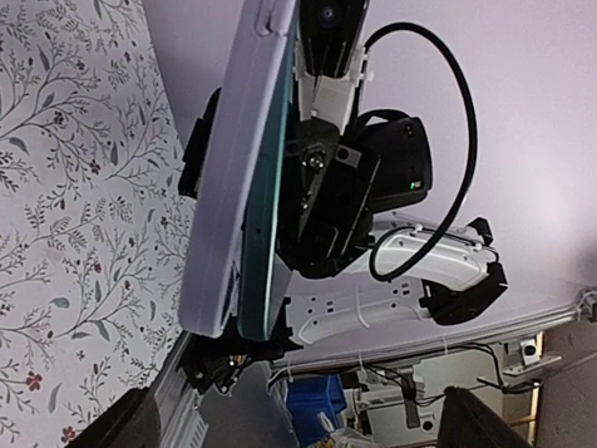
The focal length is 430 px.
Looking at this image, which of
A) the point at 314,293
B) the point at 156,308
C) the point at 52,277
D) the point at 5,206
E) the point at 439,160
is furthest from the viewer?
the point at 439,160

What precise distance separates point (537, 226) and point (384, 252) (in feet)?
1.757

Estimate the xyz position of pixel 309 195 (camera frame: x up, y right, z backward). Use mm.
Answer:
(14, 5, -203)

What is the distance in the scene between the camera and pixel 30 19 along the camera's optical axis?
35.1cm

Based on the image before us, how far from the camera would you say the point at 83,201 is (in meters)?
0.418

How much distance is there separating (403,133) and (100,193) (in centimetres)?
34.4

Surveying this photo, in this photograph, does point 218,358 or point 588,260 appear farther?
point 588,260

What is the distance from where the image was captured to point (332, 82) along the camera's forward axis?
0.714ft

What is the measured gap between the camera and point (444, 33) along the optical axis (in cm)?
64.0

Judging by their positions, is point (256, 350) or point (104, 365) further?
point (256, 350)

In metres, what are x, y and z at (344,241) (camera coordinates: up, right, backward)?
(-0.009, 0.024, -0.227)

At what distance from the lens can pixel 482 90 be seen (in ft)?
2.192

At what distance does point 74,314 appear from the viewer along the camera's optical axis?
0.371m

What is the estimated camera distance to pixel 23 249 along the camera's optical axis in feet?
1.052

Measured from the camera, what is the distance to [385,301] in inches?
20.91

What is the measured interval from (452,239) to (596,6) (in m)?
0.587

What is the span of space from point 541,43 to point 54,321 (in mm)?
819

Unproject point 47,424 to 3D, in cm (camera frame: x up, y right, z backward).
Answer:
(-17.4, -21.3, -29.5)

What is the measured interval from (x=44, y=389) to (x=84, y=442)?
1.023 feet

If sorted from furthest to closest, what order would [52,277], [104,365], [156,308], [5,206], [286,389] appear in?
[286,389]
[156,308]
[104,365]
[52,277]
[5,206]

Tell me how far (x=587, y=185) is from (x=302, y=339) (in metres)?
0.621

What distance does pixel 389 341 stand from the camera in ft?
2.878

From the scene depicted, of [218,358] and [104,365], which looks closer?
[104,365]
